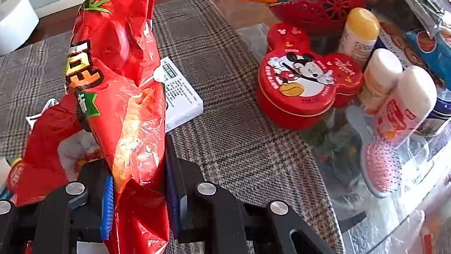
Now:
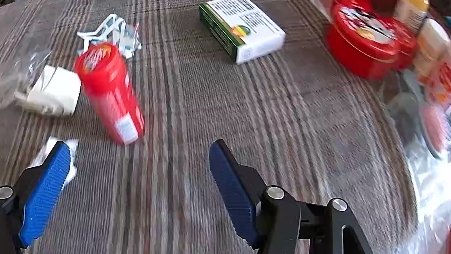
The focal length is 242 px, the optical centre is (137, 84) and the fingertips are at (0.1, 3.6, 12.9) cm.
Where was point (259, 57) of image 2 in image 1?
[180, 125]
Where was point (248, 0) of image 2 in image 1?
[172, 63]
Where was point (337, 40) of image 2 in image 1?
[262, 97]
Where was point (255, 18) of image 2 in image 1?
[176, 88]
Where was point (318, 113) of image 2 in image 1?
[232, 179]
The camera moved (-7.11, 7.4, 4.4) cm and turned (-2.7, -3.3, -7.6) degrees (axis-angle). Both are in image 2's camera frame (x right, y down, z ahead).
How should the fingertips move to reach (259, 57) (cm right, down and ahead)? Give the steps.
In image 1: (180, 125)
Lens distortion: too large to triangulate
Estimated depth: about 23.8 cm
Right of the camera: about 13.3 cm
Down from the camera: about -3.0 cm
Offset = (right, down, depth) - fingertips = (13.3, -3.0, 23.8) - (0.1, 3.6, 12.9) = (13.2, -6.6, 10.9) cm
Is that point where the fingertips would close? no
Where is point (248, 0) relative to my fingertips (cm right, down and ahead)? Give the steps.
In image 1: (172, 63)
Lens distortion: too large to triangulate
Estimated depth: about 27.0 cm
Right of the camera: about 14.0 cm
Down from the camera: about -10.6 cm
Offset = (right, down, depth) - fingertips = (14.0, -10.6, 27.0) - (0.1, 3.6, 12.9) = (13.9, -14.2, 14.1) cm
Is that point where the fingertips would close? no
